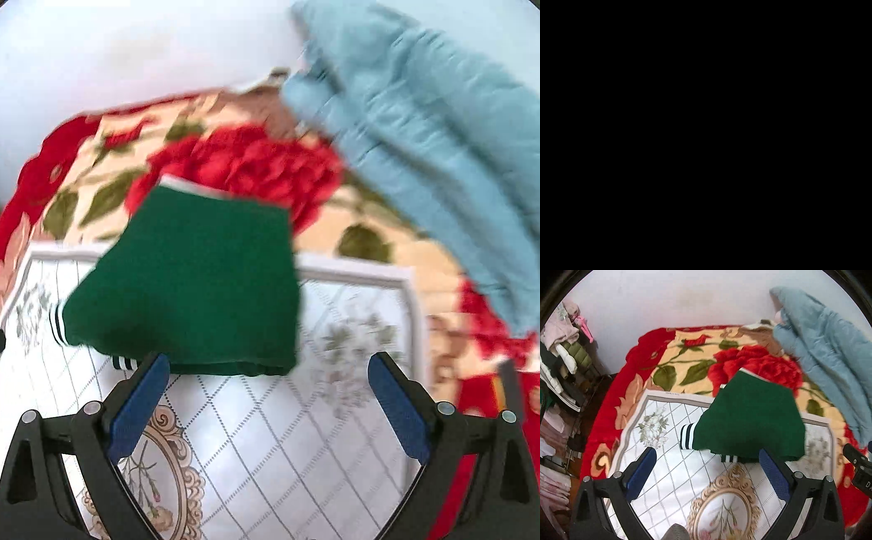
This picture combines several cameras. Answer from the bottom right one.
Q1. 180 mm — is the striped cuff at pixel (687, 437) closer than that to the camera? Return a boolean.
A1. false

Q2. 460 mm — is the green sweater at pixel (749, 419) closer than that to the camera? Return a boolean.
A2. true

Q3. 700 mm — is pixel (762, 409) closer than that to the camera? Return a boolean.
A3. true

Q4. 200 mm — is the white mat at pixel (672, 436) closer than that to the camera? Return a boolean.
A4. false

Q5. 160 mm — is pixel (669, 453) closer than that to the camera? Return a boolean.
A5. false

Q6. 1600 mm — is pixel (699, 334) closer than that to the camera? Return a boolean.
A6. true

